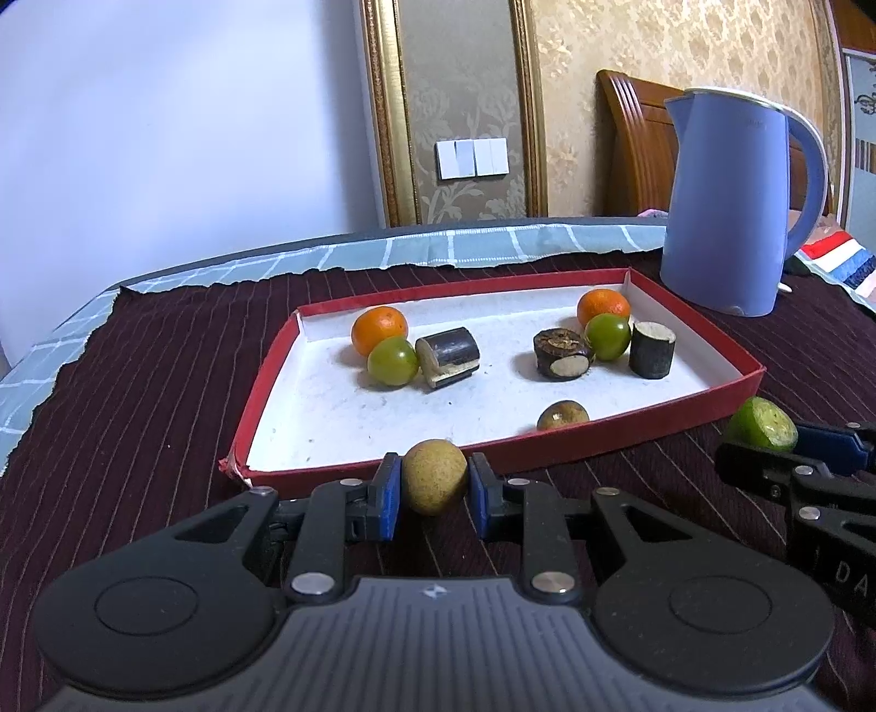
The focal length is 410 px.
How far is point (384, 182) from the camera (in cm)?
82.7
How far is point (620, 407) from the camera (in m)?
0.242
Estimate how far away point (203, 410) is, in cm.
28.2
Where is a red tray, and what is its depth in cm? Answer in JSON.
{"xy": [258, 395], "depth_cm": 23.6}
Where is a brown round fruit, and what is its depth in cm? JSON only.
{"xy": [563, 415], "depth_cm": 20.6}
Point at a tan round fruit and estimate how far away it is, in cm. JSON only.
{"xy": [434, 475], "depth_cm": 13.9}
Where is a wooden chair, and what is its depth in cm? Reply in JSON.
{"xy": [630, 148], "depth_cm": 89.0}
